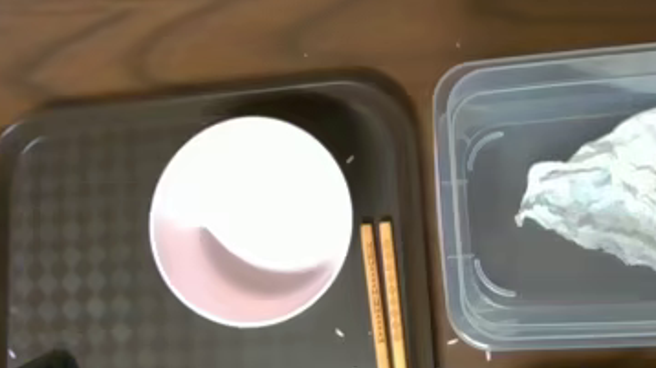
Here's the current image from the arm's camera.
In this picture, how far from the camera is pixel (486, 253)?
35.8 centimetres.
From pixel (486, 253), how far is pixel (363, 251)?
7.6 centimetres.
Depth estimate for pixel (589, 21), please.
36.8 centimetres.
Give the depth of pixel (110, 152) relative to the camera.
42.2 centimetres.
